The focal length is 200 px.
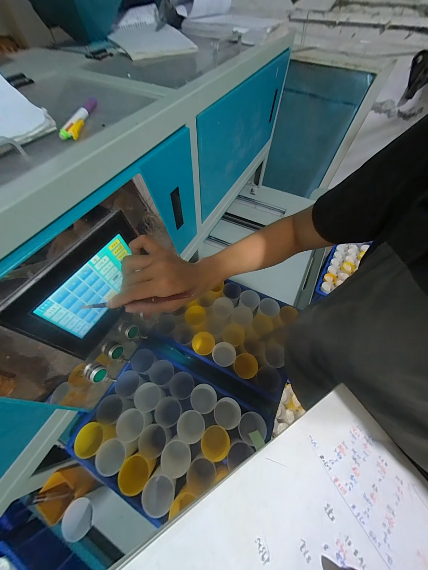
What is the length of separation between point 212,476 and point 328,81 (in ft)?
5.30

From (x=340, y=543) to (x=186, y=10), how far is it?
1139 millimetres

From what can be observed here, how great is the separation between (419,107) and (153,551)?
1.67 meters

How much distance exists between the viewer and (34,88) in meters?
0.39

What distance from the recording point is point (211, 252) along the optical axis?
0.93m

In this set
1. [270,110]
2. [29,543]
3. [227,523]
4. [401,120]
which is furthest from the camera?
[401,120]

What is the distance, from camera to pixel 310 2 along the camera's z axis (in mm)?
847

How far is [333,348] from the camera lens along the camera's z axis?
0.936ft

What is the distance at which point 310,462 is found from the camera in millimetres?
179

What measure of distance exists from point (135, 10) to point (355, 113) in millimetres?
1031

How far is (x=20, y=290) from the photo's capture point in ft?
0.75

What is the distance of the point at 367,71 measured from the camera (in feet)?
2.95

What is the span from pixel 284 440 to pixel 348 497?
62 millimetres

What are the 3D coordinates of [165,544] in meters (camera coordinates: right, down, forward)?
(-0.029, 0.155, 0.117)

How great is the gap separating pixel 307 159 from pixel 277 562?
5.060ft

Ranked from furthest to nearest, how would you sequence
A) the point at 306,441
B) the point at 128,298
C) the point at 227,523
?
the point at 128,298, the point at 306,441, the point at 227,523

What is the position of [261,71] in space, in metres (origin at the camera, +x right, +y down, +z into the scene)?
(0.143, -0.639, 0.589)

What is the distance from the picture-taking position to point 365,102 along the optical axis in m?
0.96

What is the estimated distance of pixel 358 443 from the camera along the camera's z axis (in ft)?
0.67

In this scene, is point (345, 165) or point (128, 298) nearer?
point (128, 298)

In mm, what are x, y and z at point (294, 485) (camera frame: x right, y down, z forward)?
(67, 166, 163)

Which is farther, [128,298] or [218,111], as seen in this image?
[218,111]
